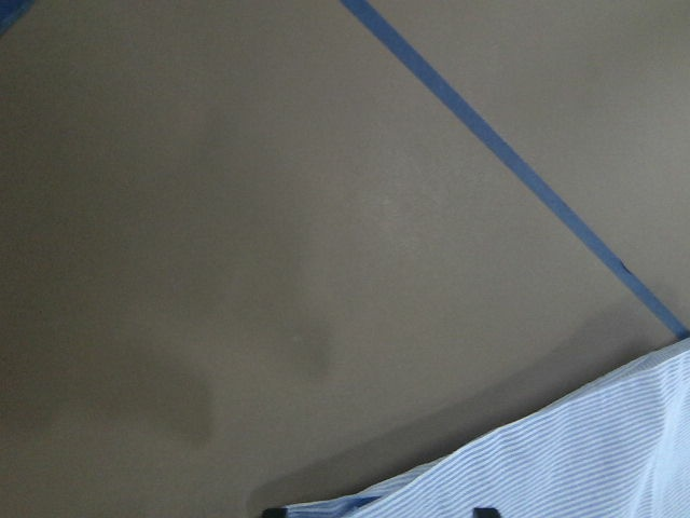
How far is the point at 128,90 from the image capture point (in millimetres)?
174

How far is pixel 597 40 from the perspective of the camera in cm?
29.5

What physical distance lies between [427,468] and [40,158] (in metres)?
0.187

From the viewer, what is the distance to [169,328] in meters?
0.177

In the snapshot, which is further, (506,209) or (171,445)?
(506,209)

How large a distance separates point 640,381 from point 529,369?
0.082 metres

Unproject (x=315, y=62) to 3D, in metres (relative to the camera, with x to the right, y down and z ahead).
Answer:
(-0.013, -0.083, 0.208)

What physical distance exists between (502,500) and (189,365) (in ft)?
0.513

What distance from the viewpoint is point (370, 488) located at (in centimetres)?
20.9

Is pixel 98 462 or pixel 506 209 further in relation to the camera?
pixel 506 209

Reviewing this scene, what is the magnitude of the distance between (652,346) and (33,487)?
0.326 metres

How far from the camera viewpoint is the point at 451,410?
232mm

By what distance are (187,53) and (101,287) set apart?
90 millimetres

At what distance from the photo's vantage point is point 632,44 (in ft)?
1.020

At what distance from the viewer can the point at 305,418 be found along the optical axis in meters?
0.200

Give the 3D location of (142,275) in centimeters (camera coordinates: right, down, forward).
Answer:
(-7.0, 0.5, 17.4)

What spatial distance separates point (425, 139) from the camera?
0.233m

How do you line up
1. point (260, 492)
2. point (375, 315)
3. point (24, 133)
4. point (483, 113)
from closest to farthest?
point (24, 133)
point (260, 492)
point (375, 315)
point (483, 113)

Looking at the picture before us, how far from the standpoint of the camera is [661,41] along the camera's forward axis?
0.327 m

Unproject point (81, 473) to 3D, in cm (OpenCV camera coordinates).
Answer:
(-8.6, 6.9, 16.3)

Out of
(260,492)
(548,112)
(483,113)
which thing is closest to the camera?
(260,492)

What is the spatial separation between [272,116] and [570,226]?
17.4 cm

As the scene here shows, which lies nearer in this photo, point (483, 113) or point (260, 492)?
point (260, 492)
